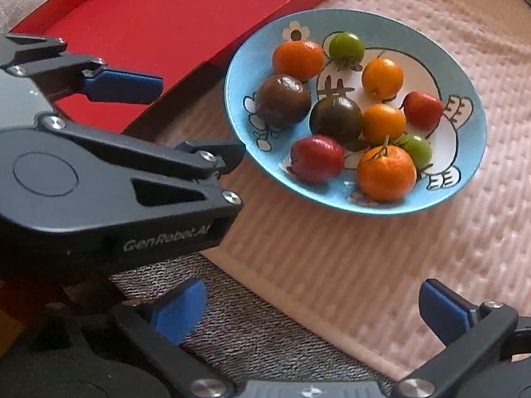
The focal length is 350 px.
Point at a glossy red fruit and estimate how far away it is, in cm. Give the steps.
Position in the image: (317, 159)
Edge pixels: (290, 158), (344, 161)
Span in pixels = sqrt((344 - 290)**2 + (161 - 158)**2) = 54 px
True span ~ 3.4 cm
Depth = focal length * true span / span in pixels = 350 * 3.4 / 54 = 22.0 cm
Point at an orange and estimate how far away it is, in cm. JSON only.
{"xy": [296, 59], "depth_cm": 25.4}
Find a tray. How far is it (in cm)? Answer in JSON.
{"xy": [178, 1], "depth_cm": 31.1}
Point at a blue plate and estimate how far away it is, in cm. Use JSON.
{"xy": [459, 138], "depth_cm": 26.2}
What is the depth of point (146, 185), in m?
0.094
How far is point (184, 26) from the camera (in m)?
0.294
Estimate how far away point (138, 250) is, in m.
0.084
